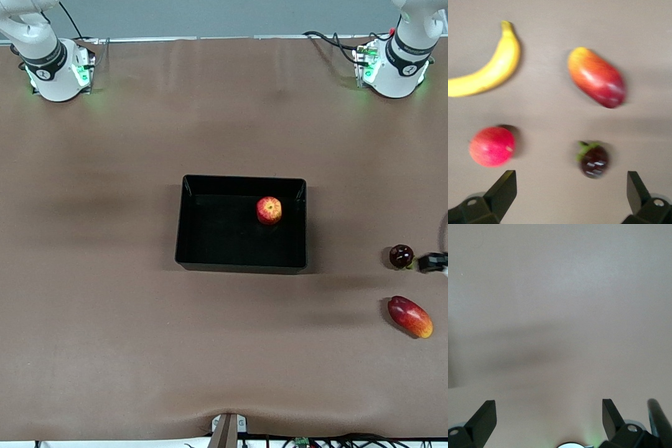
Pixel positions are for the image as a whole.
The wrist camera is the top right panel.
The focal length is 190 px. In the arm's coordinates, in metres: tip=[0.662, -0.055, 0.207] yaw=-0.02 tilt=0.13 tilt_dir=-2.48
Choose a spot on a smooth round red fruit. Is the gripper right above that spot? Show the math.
Smooth round red fruit: pixel (491, 146)
Going straight down, the gripper lands at: (588, 123)
Error right in the image ≈ -0.167 m
Error up in the image ≈ -0.028 m
Image right, in the arm's axes = (cos(yaw), sin(yaw)) = (cos(-0.02), sin(-0.02)) = (1.000, -0.020)
Image up, in the arm's axes = (-sin(yaw), cos(yaw)) = (0.020, 1.000)
Move = error right * image right + error up * image up = -0.167 * (1.000, -0.020) + (-0.028) * (0.020, 1.000) = (-0.168, -0.025) m
Target = tip + move = (0.662, -0.055) + (-0.168, -0.025) = (0.494, -0.080) m
Distance to move = sqrt((-0.168)^2 + (-0.025)^2) = 0.170 m
Lined up (within 0.02 m)? 0.170 >= 0.02, so no
